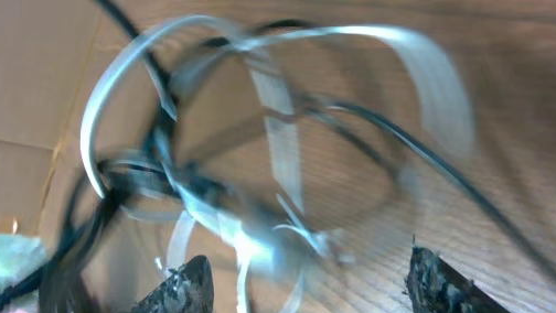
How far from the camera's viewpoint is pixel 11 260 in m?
0.863

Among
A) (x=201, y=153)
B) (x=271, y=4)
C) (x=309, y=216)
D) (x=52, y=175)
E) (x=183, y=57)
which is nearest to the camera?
(x=309, y=216)

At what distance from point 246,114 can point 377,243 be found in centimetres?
18.0

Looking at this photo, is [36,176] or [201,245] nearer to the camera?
[201,245]

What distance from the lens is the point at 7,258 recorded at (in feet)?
2.815

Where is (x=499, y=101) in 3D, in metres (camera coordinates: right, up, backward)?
(0.113, 0.028, -0.175)

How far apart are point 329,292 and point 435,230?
8.2 centimetres

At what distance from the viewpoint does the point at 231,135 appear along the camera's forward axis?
349mm

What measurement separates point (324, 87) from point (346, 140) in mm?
50

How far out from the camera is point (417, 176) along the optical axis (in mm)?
200

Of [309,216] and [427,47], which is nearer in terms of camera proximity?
[427,47]

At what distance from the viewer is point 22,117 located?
2.703 ft

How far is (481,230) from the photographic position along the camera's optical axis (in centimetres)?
16.9

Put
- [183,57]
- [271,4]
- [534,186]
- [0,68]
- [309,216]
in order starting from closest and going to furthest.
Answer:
[534,186]
[309,216]
[271,4]
[183,57]
[0,68]

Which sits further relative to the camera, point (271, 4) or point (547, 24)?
point (271, 4)

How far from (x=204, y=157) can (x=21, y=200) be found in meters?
0.705

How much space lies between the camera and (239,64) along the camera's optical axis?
1.194ft

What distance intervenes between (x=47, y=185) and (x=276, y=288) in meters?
0.810

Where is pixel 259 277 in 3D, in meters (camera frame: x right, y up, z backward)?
(-0.014, -0.094, -0.279)

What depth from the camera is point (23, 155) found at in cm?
83.9

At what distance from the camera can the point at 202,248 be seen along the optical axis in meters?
0.345

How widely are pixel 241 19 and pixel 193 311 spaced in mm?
345

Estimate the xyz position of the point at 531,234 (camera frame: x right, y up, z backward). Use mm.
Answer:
(115, -35, -153)
